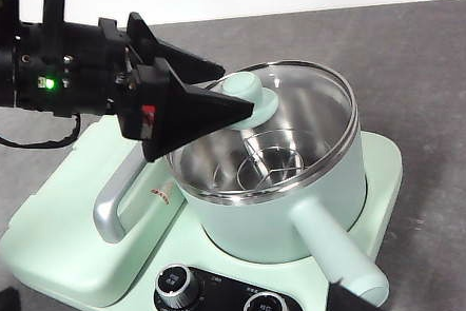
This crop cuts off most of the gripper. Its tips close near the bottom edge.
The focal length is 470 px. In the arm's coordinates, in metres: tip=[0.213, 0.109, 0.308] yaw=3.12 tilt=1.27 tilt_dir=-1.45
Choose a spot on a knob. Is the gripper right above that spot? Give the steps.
Knob: at (266, 310)
Spot straight below the gripper: below the image
Gap right in the image ≈ -0.014 m
Gap up in the image ≈ 0.135 m
Image right, in the arm's axes = (cos(yaw), sin(yaw)) = (cos(3.12), sin(3.12)) = (-1.000, 0.022)
Image up, in the arm's axes = (-sin(yaw), cos(yaw)) = (-0.022, -1.000)
Move = gap right × image right + gap up × image up = -0.014 × (-1.000, 0.022) + 0.135 × (-0.022, -1.000) = (0.011, -0.135) m
Goal = tip + move = (0.213, 0.109) + (0.011, -0.135) = (0.224, -0.026) m
Distance to move = √(0.011² + (-0.135)²) = 0.135 m
Lined up (within 0.02 m)? 0.135 ≥ 0.02, so no
